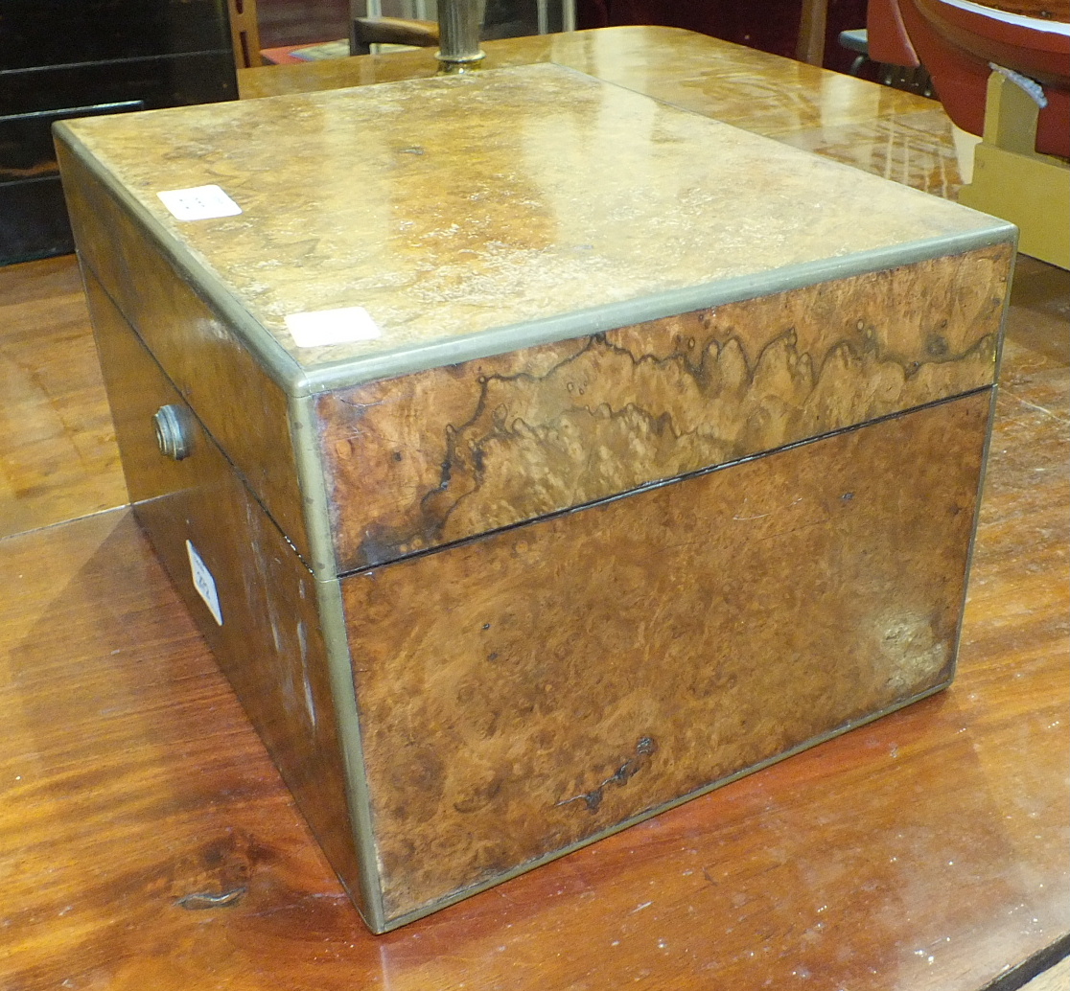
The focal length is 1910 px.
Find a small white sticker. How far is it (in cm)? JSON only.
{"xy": [332, 327], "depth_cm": 69.4}
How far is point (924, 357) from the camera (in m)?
0.78
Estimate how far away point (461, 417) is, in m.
0.69
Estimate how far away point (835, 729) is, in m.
0.86
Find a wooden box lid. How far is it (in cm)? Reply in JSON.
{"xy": [491, 218], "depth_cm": 80.8}
